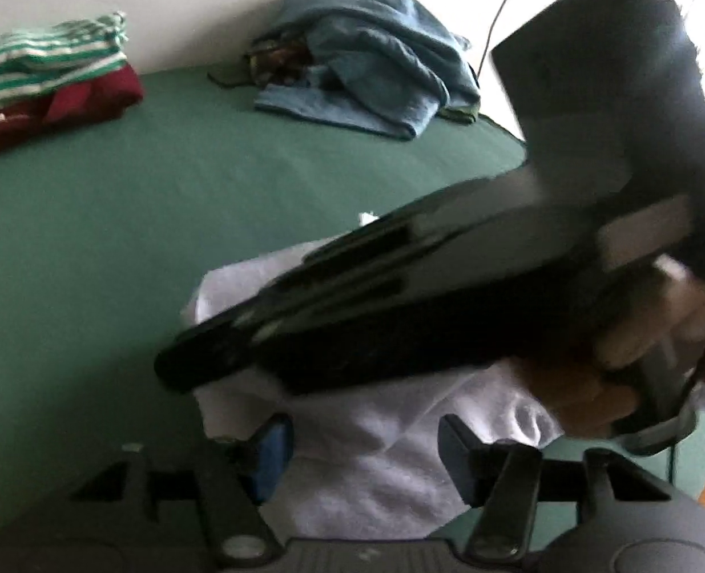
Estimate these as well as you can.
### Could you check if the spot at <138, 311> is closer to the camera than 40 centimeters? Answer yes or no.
yes

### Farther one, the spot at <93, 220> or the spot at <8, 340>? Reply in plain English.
The spot at <93, 220> is the farther one.

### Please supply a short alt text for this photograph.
A black mechanical device extends over a pale cloth on a green surface, with other fabrics behind it.

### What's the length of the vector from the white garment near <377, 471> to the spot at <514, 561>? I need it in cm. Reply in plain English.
My estimate is 11.2 centimeters.

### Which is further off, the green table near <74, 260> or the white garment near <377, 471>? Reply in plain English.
My answer is the green table.

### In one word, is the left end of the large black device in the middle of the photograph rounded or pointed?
Rounded

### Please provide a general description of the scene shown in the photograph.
A pale grey cloth lies on a green surface, partly hidden by a blurred black mechanical device that extends in from the right. Other fabrics rest towards the back, including a striped piece on top of a dark red one and a loose blue heap. Black gripper parts are visible along the bottom edge.

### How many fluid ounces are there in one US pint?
There are 16 US fluid ounces in one US pint.

